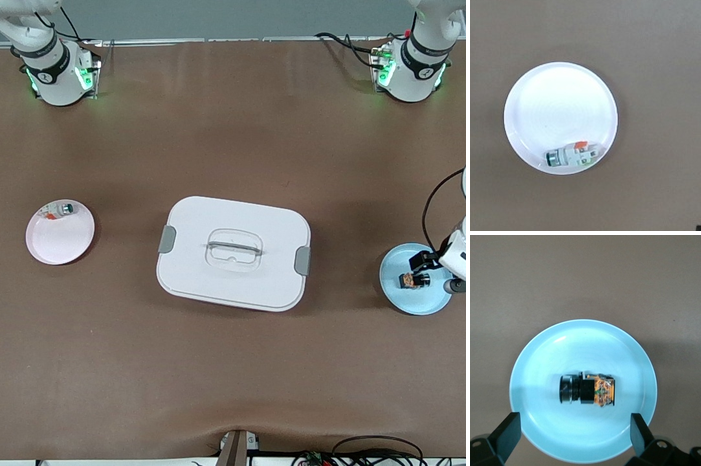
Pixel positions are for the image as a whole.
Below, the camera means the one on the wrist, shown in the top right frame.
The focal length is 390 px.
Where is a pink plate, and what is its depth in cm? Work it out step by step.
Position in the image: (560, 105)
Edge pixels: (520, 78), (601, 158)
Apparent span = sqrt((601 - 520)^2 + (158 - 78)^2) = 114 px
Physical span: about 18.5 cm
Distance = focal length * physical span / apparent span = 390 * 18.5 / 114 = 63.3 cm
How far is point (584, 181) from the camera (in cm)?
65.7
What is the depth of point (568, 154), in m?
0.625
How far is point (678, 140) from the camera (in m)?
0.645
